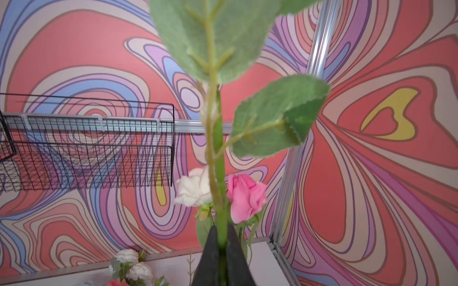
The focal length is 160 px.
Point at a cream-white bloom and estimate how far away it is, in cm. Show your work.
Position in the image: (140, 271)
Edge pixels: (130, 268), (153, 276)
Apparent size = √((153 - 130)² + (276 - 268)²) = 24 px
Real size ≈ 6.8 cm
Depth = focal length · real size / apparent size = 160 · 6.8 / 24 = 45.3 cm
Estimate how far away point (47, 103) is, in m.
0.40
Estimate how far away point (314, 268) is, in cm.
50.9
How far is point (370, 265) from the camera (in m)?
0.36
